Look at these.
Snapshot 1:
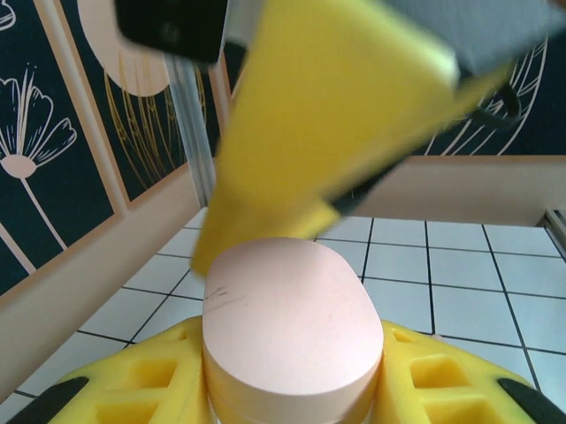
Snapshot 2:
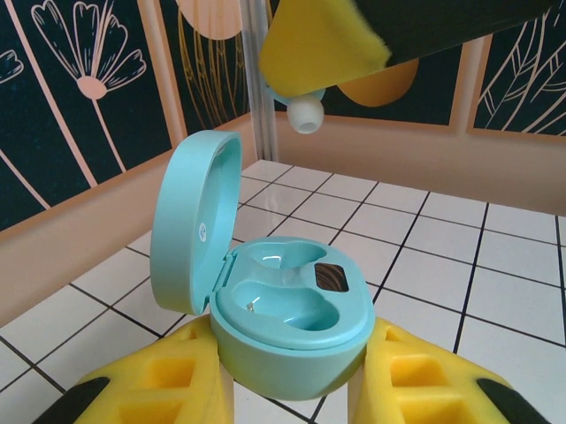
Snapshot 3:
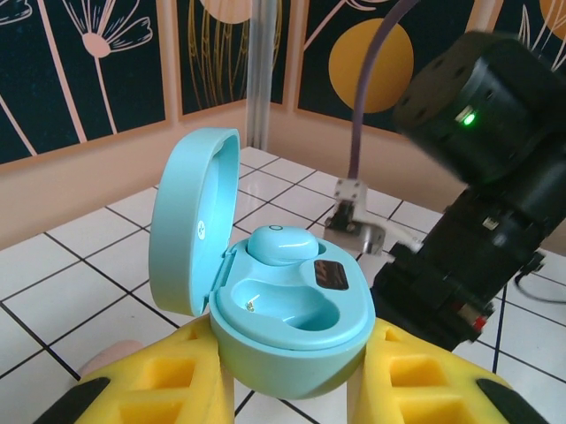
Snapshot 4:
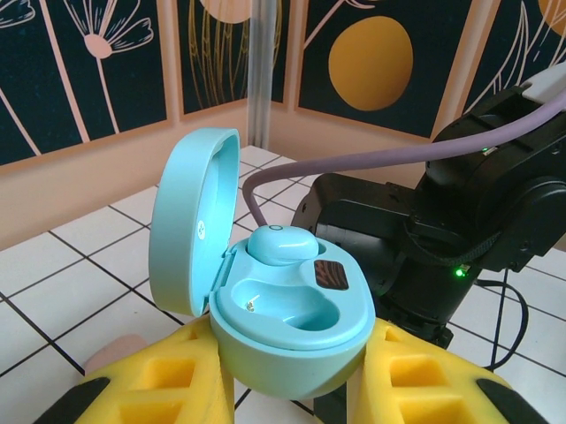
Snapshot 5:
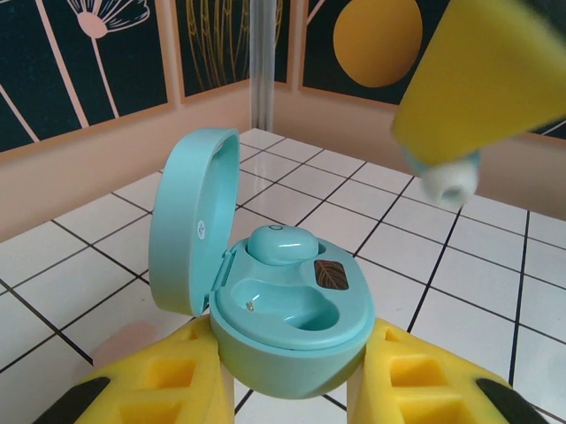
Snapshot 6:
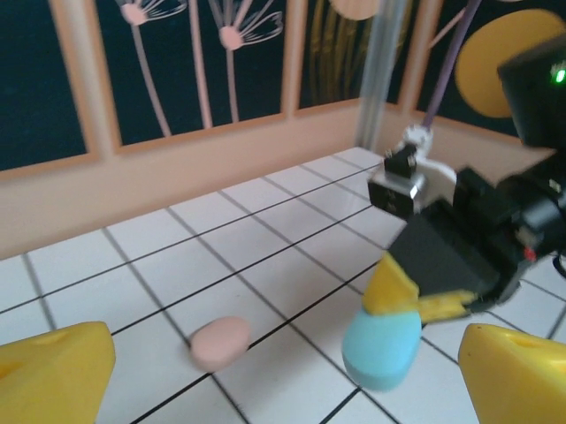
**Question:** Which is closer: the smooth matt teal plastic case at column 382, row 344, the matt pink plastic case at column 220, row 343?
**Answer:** Going with the smooth matt teal plastic case.

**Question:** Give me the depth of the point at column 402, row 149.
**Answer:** About 27.1 cm from the camera.

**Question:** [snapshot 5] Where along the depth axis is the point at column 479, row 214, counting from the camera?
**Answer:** I'd say 58.3 cm.

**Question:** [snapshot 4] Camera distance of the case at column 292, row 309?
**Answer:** 8.9 cm or so.

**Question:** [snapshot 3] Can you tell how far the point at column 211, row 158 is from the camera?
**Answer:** 8.0 cm or so.

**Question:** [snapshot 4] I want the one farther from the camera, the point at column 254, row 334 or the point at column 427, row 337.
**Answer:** The point at column 427, row 337 is further.

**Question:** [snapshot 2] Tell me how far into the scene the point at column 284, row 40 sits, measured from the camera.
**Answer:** 9.6 cm.

